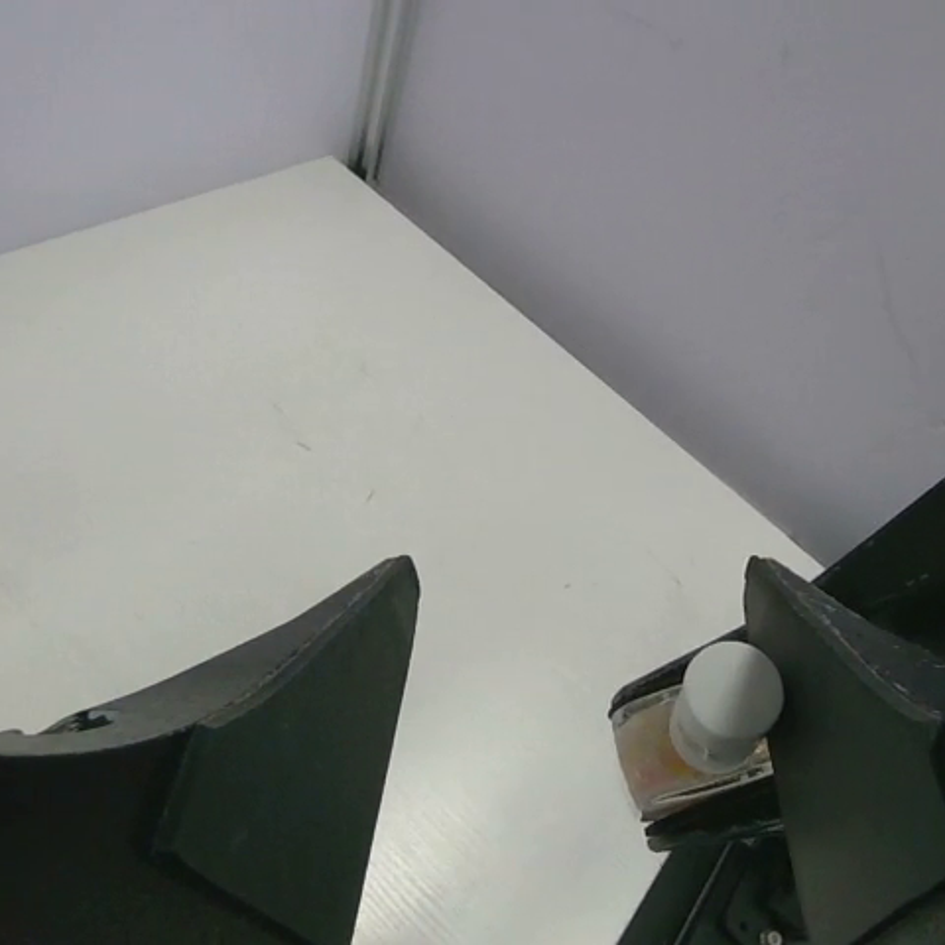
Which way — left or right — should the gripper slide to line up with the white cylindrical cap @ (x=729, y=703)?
Right
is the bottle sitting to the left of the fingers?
No
